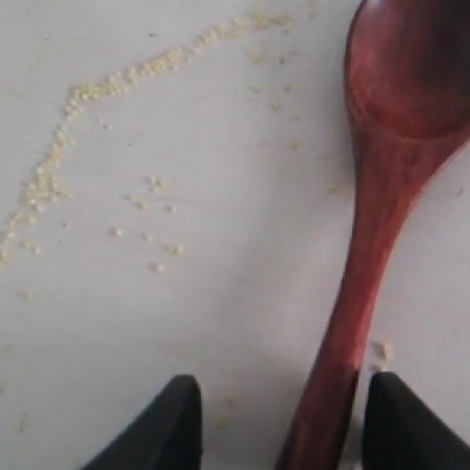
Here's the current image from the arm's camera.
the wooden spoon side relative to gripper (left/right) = right
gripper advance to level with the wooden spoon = 53 mm
